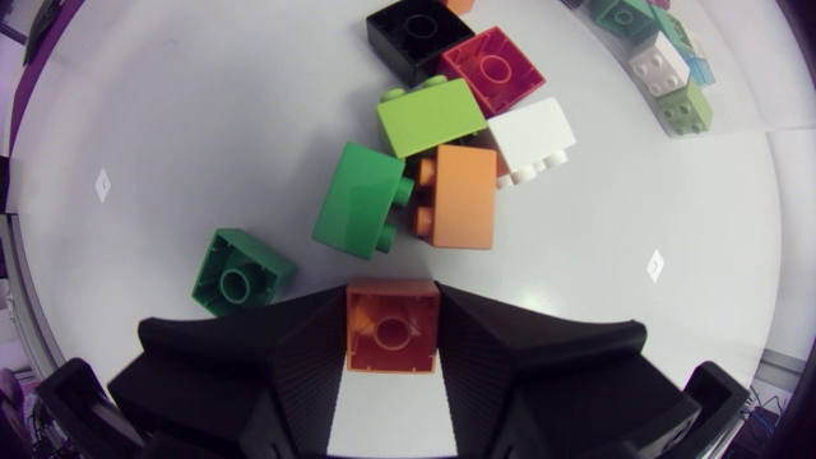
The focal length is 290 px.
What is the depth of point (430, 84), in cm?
9.0
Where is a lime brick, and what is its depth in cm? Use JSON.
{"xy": [431, 115], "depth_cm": 8.6}
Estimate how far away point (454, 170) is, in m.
0.09
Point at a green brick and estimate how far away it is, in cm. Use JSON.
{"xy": [361, 199], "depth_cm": 8.5}
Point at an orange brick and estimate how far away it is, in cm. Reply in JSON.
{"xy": [392, 328], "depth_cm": 9.0}
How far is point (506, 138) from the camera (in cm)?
8.7
